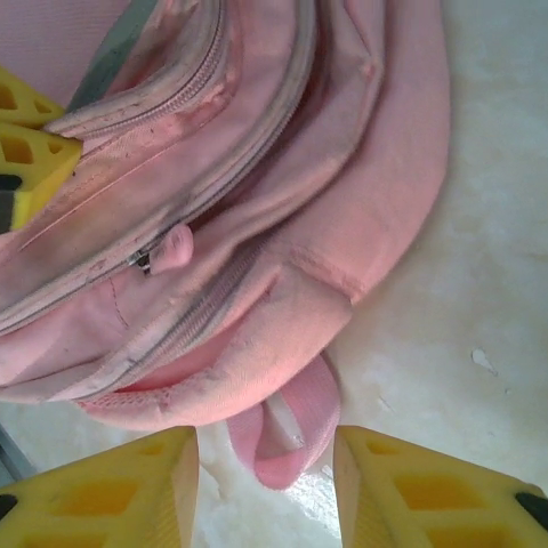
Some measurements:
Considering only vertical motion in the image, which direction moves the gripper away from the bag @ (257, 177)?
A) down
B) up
A
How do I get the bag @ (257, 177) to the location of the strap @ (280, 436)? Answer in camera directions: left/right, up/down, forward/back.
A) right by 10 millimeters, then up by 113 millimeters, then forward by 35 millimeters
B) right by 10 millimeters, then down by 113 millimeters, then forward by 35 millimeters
B
